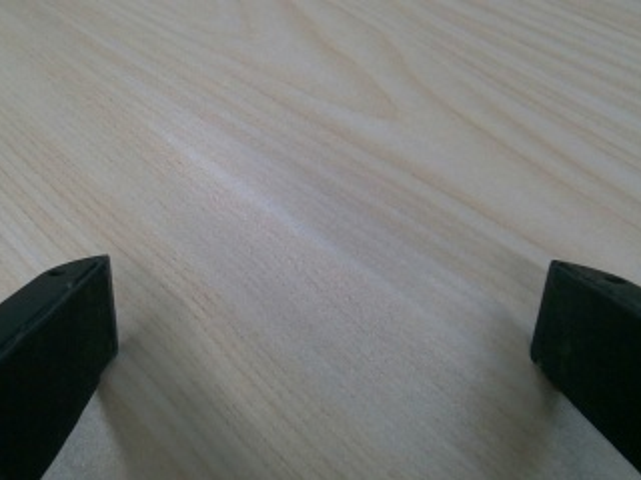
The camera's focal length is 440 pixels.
<question>Has the spot at pixel column 7, row 47 got more than 0.062 m of space between it and the camera?</question>
<answer>yes</answer>
<question>What distance separates the spot at pixel column 19, row 249 from the camera, in meters?</question>
<answer>roughly 0.10 m</answer>
<question>Estimate the camera's range to the spot at pixel column 31, row 97. Measure in meters.</question>
<answer>roughly 0.12 m</answer>
<question>For this image, determine the depth of the spot at pixel column 511, row 201. Measure in meters.</question>
<answer>roughly 0.12 m</answer>
<question>What's the distance to the spot at pixel column 437, row 225 from the camera position, in meters?</question>
<answer>roughly 0.12 m</answer>
<question>How far away from the viewer does the spot at pixel column 399, row 139 sit, in meters?</question>
<answer>roughly 0.13 m</answer>
<question>Tell me how far into the scene the spot at pixel column 597, row 219 sits, measured from the camera. Measure in meters.</question>
<answer>roughly 0.12 m</answer>
